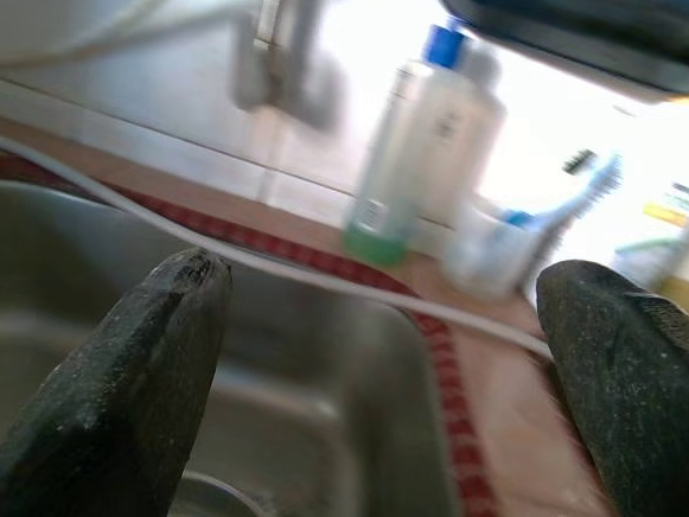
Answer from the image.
Q1. Which one is closer up, the point at (131,419) or the point at (221,70)?
A1. the point at (131,419)

Q2. Which one's nearer, the point at (569,74) or the point at (671,74)?
A2. the point at (671,74)

Q3. Camera distance of the point at (90,247)? Round it.
A3. 40 cm

Q4. Estimate the true distance between the point at (104,6) and the point at (90,247). Round it.
A4. 21 cm

